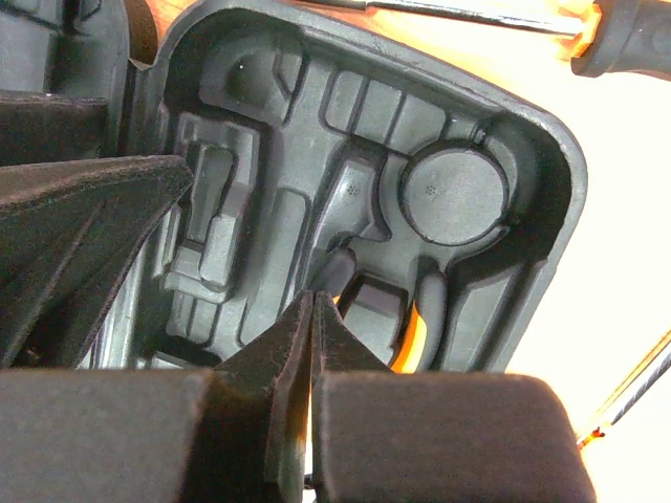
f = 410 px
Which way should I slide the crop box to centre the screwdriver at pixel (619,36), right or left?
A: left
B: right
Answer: B: right
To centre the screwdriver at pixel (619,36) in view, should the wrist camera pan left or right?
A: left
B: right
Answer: B: right
